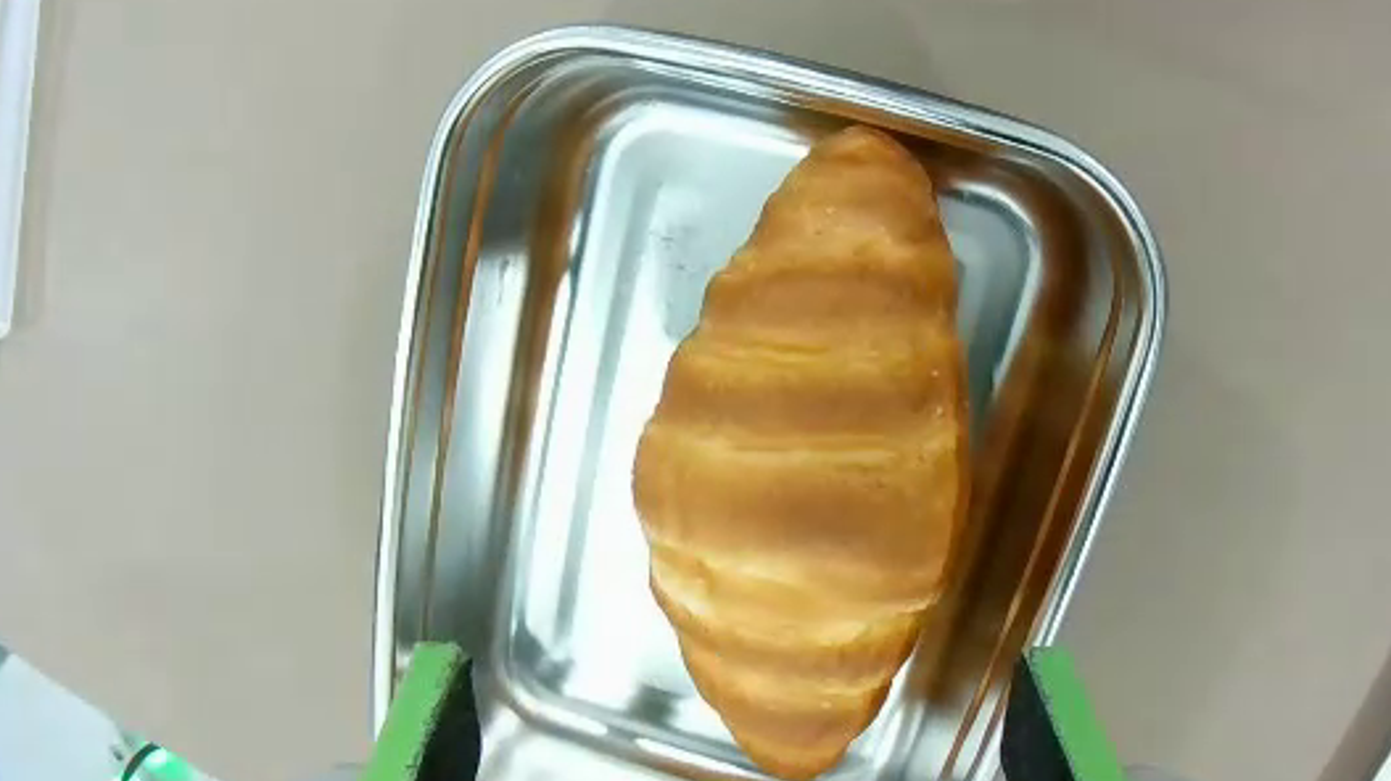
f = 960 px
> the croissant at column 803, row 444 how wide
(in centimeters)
6.6 cm
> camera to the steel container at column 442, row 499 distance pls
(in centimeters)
19.2 cm
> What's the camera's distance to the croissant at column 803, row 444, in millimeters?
175 mm
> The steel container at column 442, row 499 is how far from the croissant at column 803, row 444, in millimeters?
78 mm
